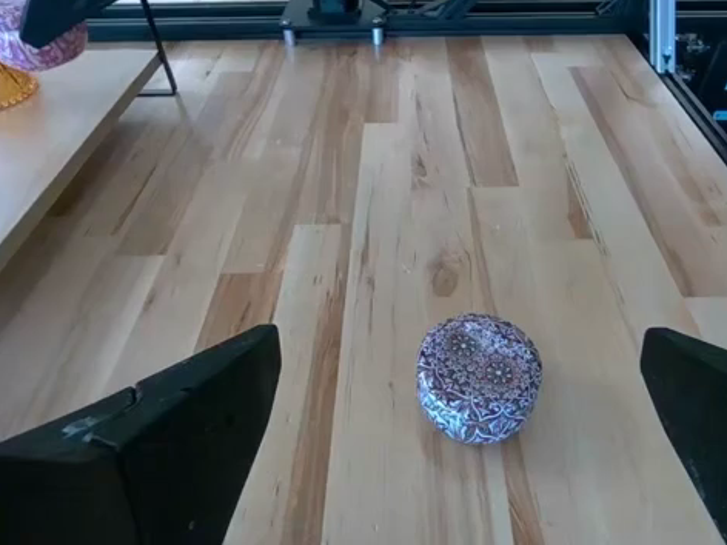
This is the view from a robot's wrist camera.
Input: I need to center on the lilac patterned holder at (x=478, y=357). Shift left or right? Answer in a sentence.
Output: To grasp the lilac patterned holder at (x=478, y=357), the jaws have to slide right.
Input: How far ahead of the fingertips is the lilac patterned holder at (x=478, y=357), measured along the gripper's pointing direction? Answer in a sentence.
Output: Only counting the approach direction, the lilac patterned holder at (x=478, y=357) is forward of the fingertip plane by 0.123 m.
